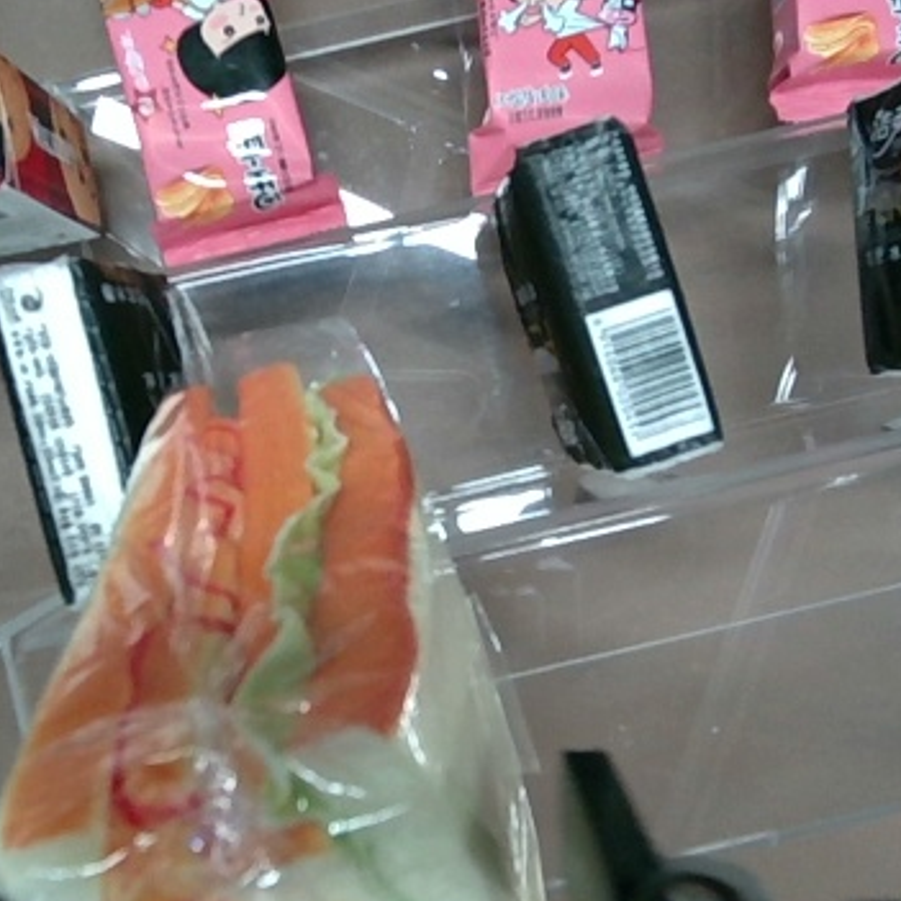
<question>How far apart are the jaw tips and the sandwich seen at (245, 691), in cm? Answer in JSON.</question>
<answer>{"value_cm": 5.1}</answer>
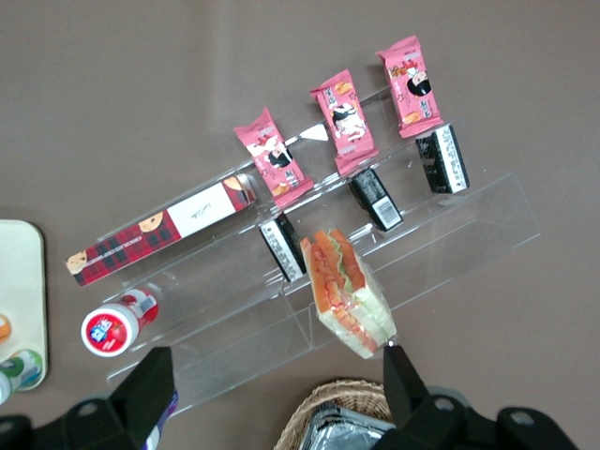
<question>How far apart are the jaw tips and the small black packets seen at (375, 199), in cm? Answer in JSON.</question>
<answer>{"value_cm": 27.5}</answer>
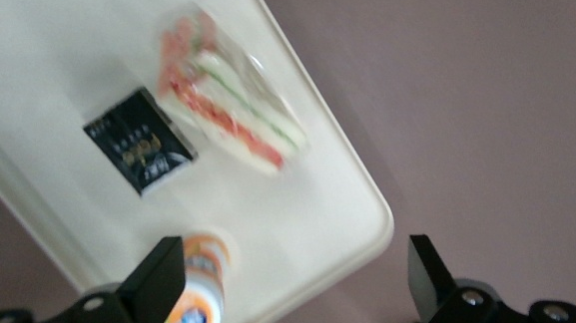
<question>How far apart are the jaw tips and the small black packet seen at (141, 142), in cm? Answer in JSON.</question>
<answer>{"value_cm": 20.3}</answer>
